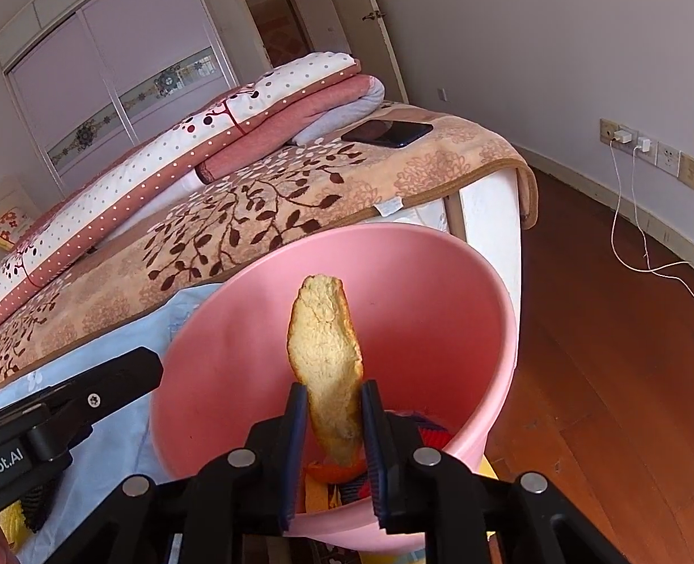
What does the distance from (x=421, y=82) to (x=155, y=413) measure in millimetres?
2477

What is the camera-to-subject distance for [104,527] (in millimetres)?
45

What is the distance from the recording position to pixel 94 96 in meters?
1.873

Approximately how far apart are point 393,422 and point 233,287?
0.672 ft

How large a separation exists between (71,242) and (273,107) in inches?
19.75

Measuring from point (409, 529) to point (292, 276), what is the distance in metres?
0.234

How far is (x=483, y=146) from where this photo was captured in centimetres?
40.5

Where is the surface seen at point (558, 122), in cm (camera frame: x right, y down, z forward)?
(83.3, -64.2, 108.8)

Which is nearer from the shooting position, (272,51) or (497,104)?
(497,104)

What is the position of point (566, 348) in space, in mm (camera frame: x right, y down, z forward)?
(490, 139, 657)

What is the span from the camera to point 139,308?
41.8cm

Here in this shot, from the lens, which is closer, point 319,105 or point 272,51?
point 319,105

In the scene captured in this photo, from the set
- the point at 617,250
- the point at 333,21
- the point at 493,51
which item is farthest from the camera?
the point at 333,21

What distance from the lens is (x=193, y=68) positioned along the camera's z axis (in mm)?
2001

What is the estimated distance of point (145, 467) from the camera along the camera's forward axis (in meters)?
0.177

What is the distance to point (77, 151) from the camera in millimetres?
2051

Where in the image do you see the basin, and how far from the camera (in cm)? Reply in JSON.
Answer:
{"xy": [430, 317], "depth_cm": 25.1}

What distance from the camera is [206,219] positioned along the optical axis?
47.1 centimetres
